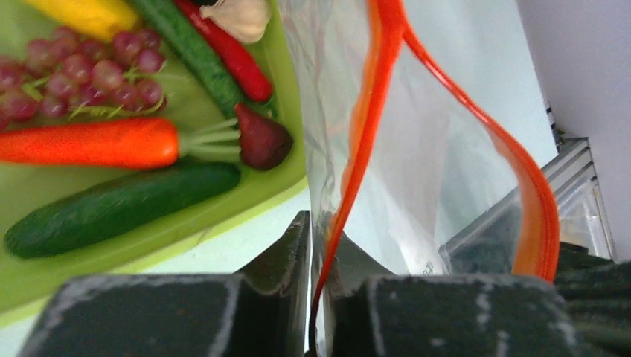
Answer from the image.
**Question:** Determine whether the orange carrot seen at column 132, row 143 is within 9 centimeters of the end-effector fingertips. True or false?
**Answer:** False

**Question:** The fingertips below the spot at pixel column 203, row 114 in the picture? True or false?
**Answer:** True.

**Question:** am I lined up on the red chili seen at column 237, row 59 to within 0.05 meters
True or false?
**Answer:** False

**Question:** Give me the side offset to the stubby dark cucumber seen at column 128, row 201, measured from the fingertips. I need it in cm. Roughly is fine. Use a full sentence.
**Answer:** The off-center distance of the stubby dark cucumber seen at column 128, row 201 from the gripper centerline is 14 centimeters left.

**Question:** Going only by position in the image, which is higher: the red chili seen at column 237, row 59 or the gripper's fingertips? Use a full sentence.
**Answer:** In the image, the red chili seen at column 237, row 59 appears higher than the gripper's fingertips.

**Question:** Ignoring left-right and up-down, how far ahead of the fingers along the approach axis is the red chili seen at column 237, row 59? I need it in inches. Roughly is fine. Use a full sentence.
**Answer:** Only counting the approach direction, the red chili seen at column 237, row 59 is forward of the fingertip plane by 7 inches.

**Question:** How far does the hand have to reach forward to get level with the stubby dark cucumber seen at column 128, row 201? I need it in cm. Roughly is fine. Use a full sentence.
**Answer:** The remaining forward travel before the fingers are even with the stubby dark cucumber seen at column 128, row 201 is 6 centimeters.

